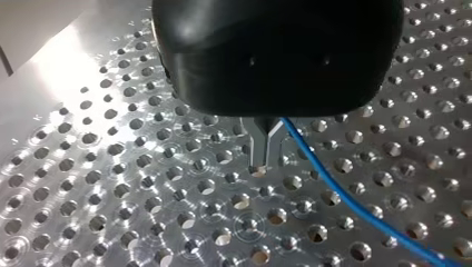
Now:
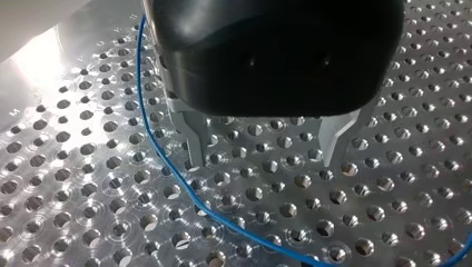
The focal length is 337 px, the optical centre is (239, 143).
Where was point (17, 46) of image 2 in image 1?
[35, 48]
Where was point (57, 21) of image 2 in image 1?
[70, 21]
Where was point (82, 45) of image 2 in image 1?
[98, 42]
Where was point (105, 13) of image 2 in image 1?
[116, 11]
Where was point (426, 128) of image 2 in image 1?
out of view
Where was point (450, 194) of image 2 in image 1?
out of view
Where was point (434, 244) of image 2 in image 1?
out of view
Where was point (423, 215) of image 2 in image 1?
out of view
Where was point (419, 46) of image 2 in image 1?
out of view
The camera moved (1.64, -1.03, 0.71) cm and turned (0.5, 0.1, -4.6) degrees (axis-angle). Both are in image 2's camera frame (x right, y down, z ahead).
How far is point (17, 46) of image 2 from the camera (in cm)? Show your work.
Match in image 1: (35, 48)
Lens distortion: small
Without the rotation = (35, 48) rotated by (-0.5, -0.1, 4.6) degrees = (43, 35)
Shift in x = 43 - 17 = 26 px
Pixels from centre = 43 - 239 = -196 px
Depth = (focal length · move right - pixels from centre · move ahead) / shift = (337 · 1.64 - (-196) · 0.71) / 26 = (552.68 - (-139.16)) / 26 = 691.84 / 26 = 26.6 cm
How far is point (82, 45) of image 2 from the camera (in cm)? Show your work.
Match in image 1: (98, 42)
Lens distortion: small
Without the rotation = (98, 42) rotated by (-0.5, -0.1, 4.6) degrees = (106, 34)
Shift in x = 106 - 82 = 24 px
Pixels from centre = 106 - 239 = -133 px
Depth = (focal length · move right - pixels from centre · move ahead) / shift = (337 · 1.64 - (-133) · 0.71) / 24 = (552.68 - (-94.43)) / 24 = 647.11 / 24 = 27.0 cm
